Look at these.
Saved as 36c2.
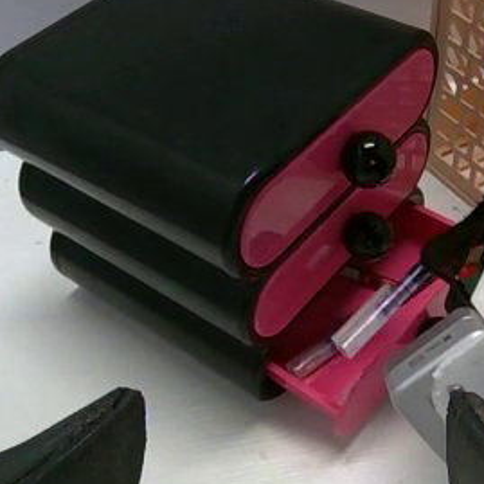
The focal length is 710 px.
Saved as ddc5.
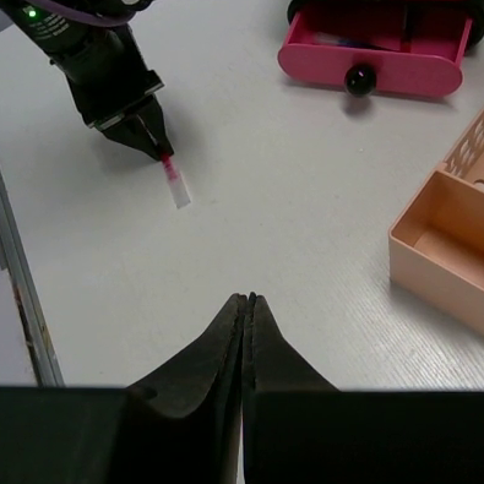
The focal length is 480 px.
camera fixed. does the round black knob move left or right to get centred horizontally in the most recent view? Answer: Left.
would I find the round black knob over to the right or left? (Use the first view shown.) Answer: Right.
